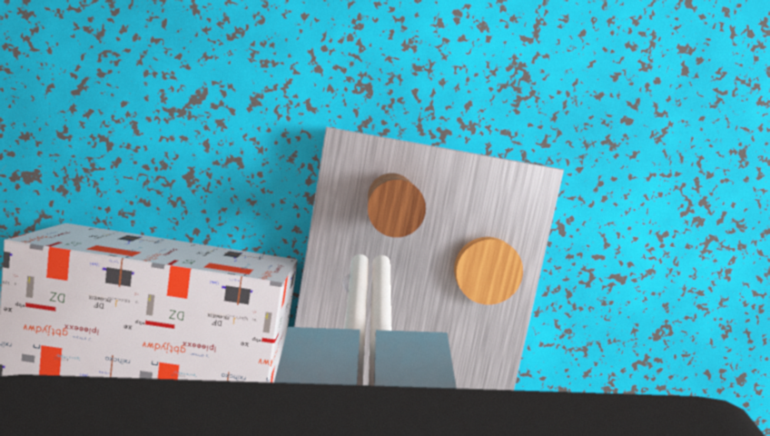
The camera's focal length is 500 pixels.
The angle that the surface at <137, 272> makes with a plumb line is 90 degrees.
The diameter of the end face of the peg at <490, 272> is 3 centimetres.
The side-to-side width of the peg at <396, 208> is 2 centimetres.
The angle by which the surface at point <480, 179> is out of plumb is 90 degrees.
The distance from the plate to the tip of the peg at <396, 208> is 4 centimetres.
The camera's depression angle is 81 degrees.
